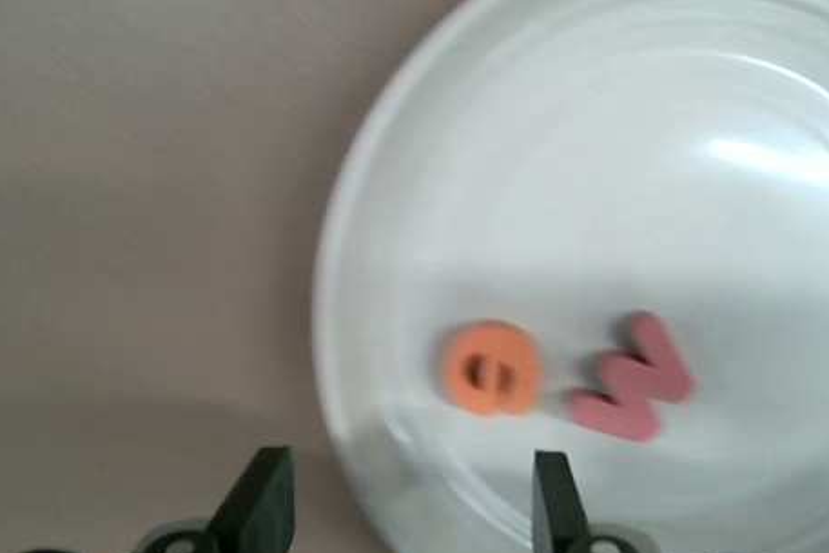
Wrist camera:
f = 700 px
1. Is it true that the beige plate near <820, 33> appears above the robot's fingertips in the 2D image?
Yes
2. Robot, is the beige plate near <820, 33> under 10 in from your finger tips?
Yes
